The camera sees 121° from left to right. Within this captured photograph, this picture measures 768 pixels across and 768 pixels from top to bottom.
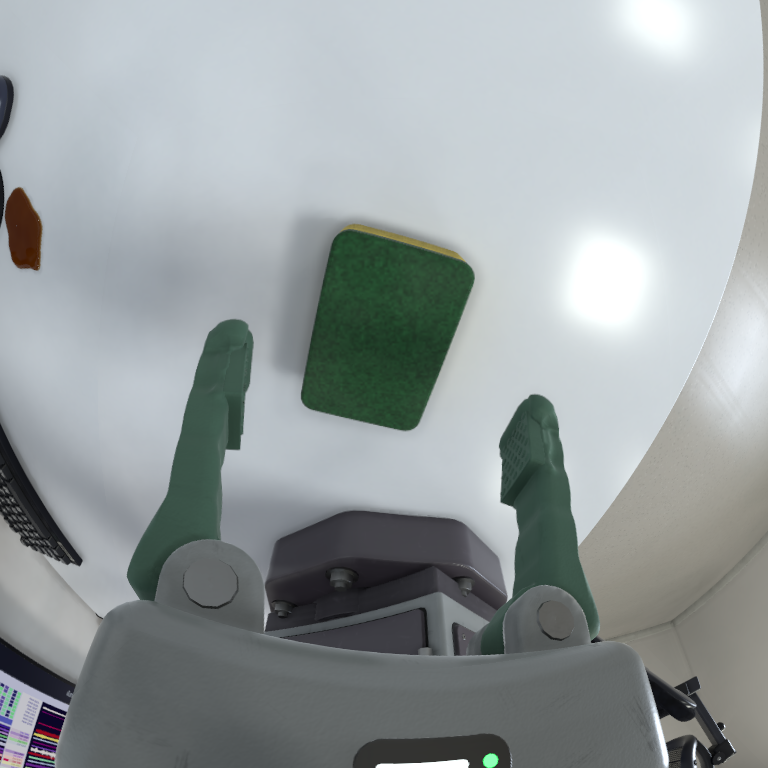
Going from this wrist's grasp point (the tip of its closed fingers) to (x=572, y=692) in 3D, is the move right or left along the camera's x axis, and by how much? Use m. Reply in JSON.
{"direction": "right", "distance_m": 0.026}

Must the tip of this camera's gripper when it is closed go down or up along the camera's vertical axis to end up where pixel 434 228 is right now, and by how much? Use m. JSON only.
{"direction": "up", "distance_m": 0.080}

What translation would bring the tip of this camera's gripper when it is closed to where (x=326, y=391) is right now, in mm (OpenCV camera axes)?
(-30, 2, 48)

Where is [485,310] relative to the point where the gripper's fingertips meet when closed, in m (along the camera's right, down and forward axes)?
(0.055, -0.042, 0.057)

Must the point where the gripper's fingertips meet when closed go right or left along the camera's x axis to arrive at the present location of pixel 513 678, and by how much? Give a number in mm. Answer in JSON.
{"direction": "right", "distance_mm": 16}

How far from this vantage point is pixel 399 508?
277 millimetres

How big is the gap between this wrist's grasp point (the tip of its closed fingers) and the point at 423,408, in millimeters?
57

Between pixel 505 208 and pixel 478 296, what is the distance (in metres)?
0.05

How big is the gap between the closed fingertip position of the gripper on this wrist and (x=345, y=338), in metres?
0.04

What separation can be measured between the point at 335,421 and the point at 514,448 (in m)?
0.13

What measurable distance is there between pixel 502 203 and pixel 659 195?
103 millimetres

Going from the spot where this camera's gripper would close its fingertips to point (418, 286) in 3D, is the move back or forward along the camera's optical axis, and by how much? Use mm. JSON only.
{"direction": "forward", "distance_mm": 19}

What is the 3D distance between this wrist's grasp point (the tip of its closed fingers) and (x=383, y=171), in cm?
10.7

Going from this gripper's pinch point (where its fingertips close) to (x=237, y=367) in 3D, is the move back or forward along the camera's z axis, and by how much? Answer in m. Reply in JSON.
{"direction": "back", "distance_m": 0.034}

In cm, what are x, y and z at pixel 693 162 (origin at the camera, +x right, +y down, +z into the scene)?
(18.8, -13.5, 13.5)

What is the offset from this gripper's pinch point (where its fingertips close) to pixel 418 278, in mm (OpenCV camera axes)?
(14, -48, 17)

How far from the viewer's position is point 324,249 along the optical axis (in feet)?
0.58

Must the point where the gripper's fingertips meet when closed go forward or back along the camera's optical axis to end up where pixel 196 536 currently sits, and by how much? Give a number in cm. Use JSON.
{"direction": "back", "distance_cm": 7.9}

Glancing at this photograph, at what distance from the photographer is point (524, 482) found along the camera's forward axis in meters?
0.11

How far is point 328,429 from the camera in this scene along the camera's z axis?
236mm
